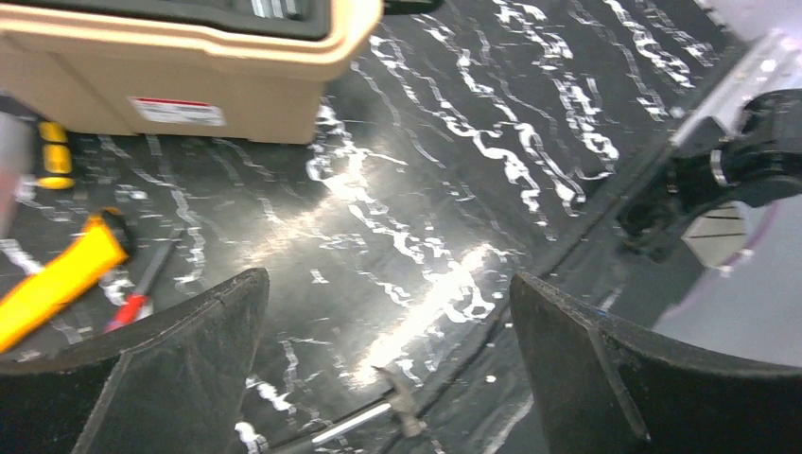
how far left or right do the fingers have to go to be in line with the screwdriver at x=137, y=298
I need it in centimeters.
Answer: Left: 19.4 cm.
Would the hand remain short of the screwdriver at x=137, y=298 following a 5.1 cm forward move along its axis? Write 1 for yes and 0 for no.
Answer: 1
